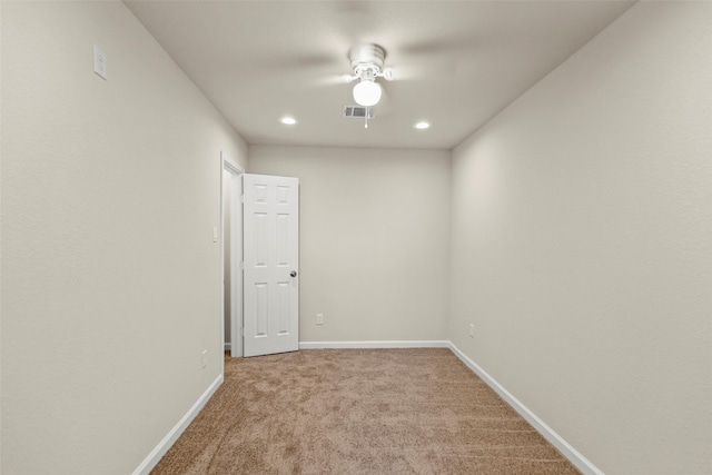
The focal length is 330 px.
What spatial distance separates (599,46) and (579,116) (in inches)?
14.2

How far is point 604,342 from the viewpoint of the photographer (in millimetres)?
1752

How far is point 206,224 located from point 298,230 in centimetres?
143

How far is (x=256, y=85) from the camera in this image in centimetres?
242

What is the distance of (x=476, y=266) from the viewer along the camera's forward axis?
339cm

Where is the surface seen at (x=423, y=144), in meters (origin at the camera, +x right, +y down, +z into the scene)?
(0.80, -1.11, 3.90)

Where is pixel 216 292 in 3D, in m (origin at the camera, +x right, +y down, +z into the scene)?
(-1.22, 0.48, 2.88)

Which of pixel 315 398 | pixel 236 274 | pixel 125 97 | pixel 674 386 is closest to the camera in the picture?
pixel 674 386

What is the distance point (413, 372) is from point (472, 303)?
0.94 m

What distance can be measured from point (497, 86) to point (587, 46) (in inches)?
23.9

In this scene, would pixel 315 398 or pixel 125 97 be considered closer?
pixel 125 97

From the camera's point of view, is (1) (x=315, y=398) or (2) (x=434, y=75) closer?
(2) (x=434, y=75)

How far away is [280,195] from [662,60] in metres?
3.29

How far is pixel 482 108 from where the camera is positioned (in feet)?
9.27

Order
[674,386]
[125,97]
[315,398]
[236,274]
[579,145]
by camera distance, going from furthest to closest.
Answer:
[236,274], [315,398], [579,145], [125,97], [674,386]

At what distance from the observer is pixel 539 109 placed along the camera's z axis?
2.34 m

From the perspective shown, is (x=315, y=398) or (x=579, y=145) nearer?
(x=579, y=145)

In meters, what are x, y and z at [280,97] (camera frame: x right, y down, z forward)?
(-0.60, -1.12, 2.62)

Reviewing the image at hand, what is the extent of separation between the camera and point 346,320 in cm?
409

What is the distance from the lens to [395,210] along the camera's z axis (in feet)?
13.5

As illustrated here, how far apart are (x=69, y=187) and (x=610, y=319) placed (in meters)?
2.58

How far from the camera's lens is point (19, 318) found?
1.10 m

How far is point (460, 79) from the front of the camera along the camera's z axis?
2311mm
